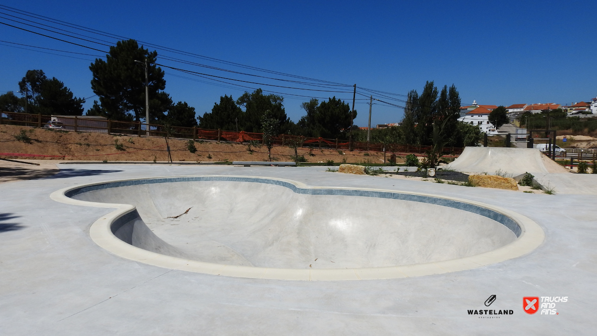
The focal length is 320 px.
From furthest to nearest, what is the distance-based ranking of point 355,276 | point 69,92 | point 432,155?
point 69,92
point 432,155
point 355,276

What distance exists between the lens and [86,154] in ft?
80.6

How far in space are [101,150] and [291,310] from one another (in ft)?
89.3

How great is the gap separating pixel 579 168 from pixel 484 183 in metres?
7.26

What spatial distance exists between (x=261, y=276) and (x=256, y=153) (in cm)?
2698

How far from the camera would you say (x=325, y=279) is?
152 inches

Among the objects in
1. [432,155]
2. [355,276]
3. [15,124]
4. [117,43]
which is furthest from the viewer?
[117,43]

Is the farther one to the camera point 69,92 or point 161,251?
point 69,92

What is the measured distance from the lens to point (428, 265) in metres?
4.29

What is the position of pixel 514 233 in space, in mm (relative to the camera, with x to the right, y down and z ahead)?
(4100, 1253, 6121)

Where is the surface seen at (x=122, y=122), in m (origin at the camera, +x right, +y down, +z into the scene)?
(-14.75, -3.81, 27.06)

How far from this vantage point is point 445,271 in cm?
407

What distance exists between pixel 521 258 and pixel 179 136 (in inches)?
1250

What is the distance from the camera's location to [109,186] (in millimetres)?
10836

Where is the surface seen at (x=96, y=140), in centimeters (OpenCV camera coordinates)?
(-1652, -223, 2636)

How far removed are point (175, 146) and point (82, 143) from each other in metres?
6.94

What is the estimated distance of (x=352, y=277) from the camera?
3.90 m

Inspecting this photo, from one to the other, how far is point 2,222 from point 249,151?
24664 mm

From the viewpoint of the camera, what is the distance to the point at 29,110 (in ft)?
191

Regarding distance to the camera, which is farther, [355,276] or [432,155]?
[432,155]

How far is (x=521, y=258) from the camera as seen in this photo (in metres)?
4.50

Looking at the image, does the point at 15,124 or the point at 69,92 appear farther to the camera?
the point at 69,92

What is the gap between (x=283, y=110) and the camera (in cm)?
5044
